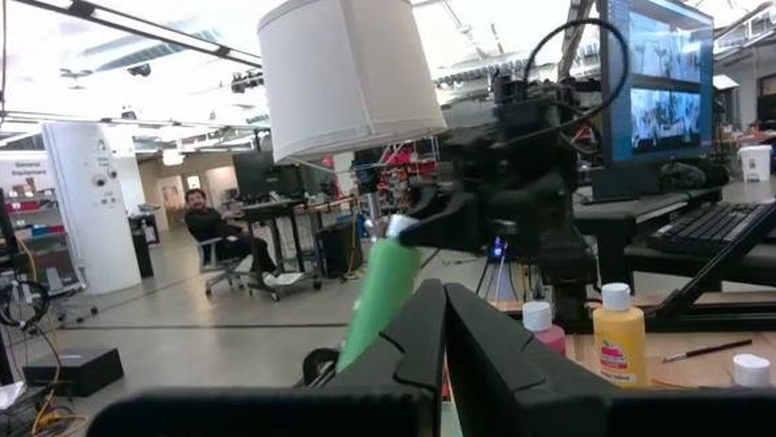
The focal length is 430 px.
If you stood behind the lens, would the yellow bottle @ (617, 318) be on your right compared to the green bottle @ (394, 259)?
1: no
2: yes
2: yes
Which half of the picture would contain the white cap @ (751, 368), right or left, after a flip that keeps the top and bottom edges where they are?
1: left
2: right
1: left
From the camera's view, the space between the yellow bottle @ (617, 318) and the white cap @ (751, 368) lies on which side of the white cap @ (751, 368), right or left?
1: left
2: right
1: left
